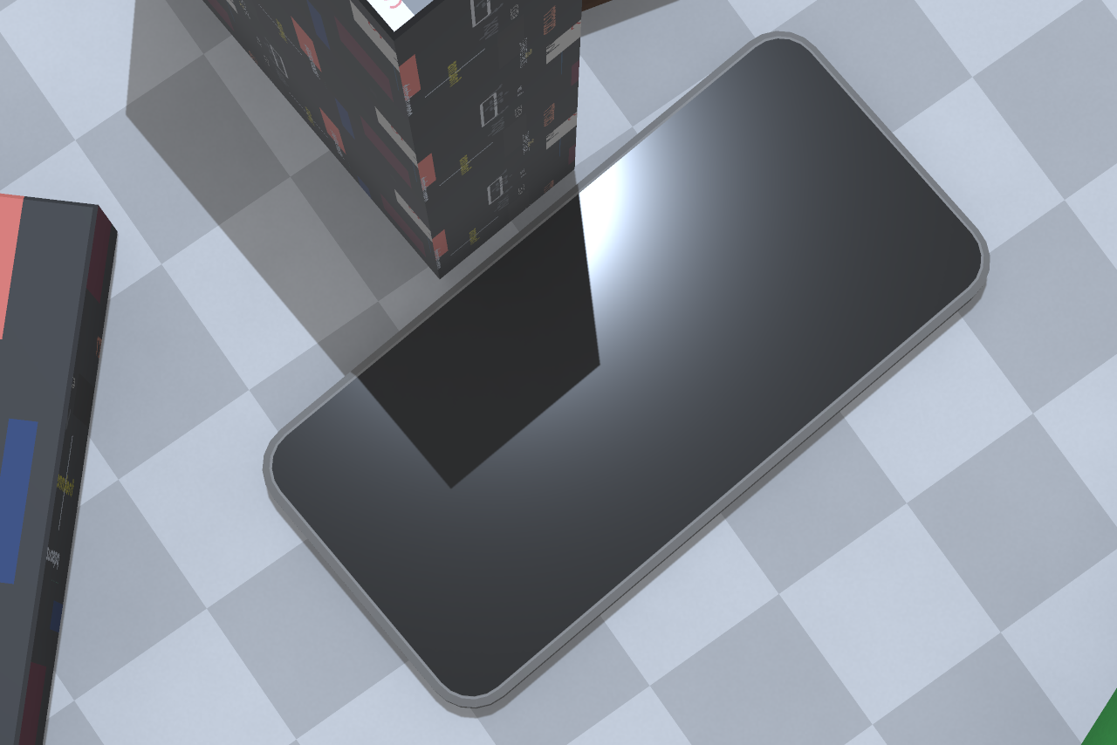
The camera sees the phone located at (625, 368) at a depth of 55.3cm.
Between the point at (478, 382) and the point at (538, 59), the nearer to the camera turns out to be the point at (538, 59).
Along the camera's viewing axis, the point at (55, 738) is 54.9cm out.
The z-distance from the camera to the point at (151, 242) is 56.5cm.
